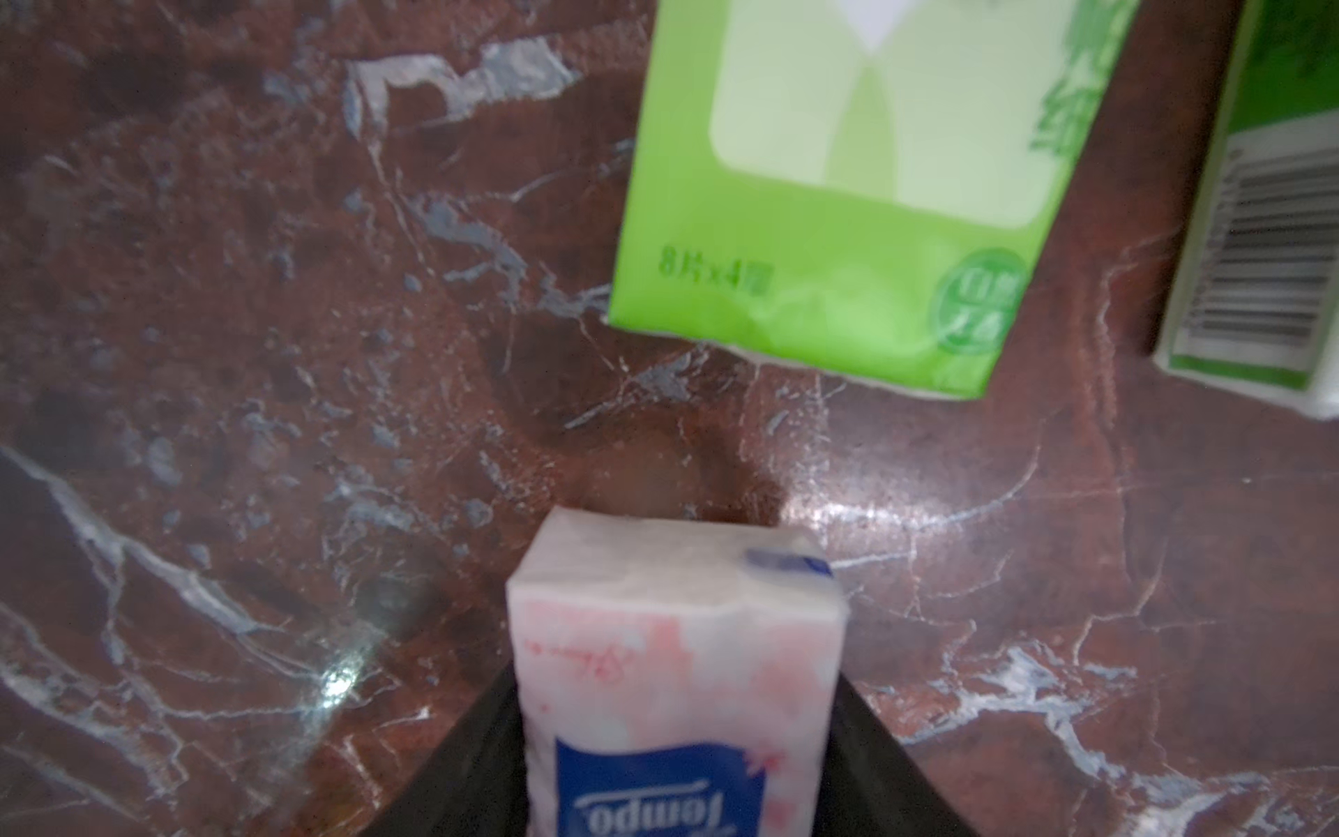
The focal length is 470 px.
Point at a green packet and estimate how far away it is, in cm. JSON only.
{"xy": [862, 137], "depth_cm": 5.2}
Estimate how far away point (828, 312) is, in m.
0.058
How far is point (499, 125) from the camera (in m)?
0.076
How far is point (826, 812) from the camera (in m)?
0.078
